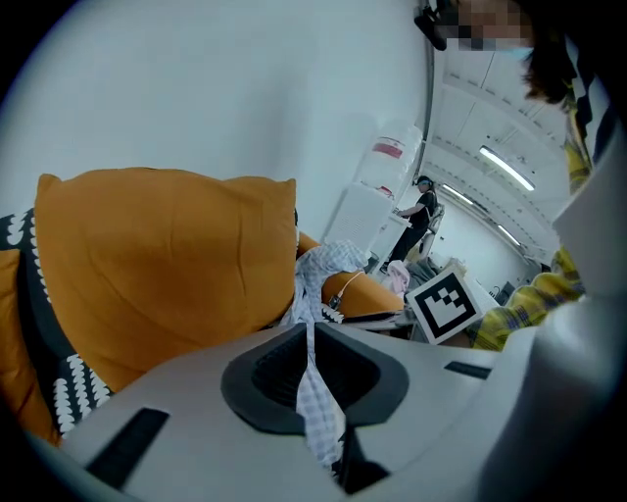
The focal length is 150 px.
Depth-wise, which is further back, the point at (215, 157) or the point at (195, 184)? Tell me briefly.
Farther: the point at (215, 157)

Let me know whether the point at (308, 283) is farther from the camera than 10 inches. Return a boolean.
true

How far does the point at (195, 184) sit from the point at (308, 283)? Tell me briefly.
Best guess: 16.2 inches.

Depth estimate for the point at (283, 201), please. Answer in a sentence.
Its depth is about 13.0 inches.

